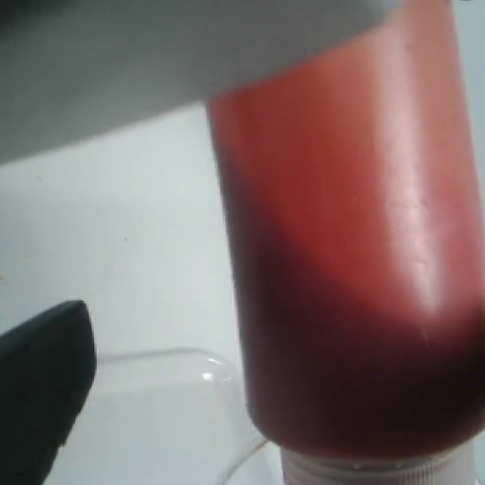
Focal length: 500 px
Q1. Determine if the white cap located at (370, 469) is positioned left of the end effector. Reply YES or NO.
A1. NO

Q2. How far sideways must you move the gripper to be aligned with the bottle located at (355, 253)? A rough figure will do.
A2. Right 1 cm

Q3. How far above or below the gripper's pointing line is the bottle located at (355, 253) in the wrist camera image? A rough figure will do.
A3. Up 4 cm

